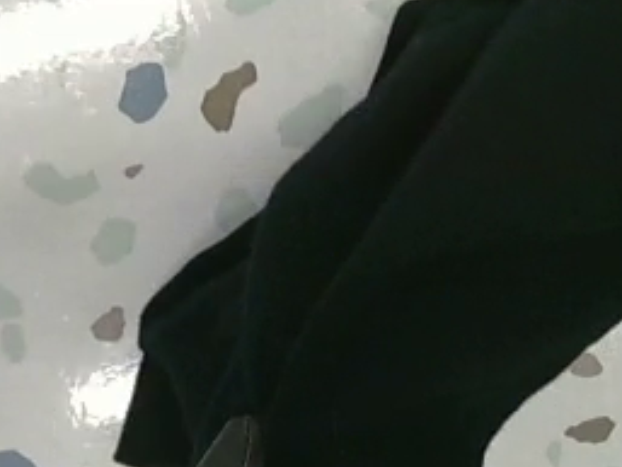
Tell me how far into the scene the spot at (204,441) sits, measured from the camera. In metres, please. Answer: Maybe 0.252 m.
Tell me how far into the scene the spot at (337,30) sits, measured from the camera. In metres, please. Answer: Maybe 0.243 m.
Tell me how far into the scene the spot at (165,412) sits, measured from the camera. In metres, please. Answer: Maybe 0.260 m.
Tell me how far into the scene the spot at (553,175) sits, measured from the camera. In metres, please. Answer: Maybe 0.225 m.
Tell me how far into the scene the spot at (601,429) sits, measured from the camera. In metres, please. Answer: Maybe 0.259 m.
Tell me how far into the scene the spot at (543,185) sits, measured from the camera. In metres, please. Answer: Maybe 0.225 m.
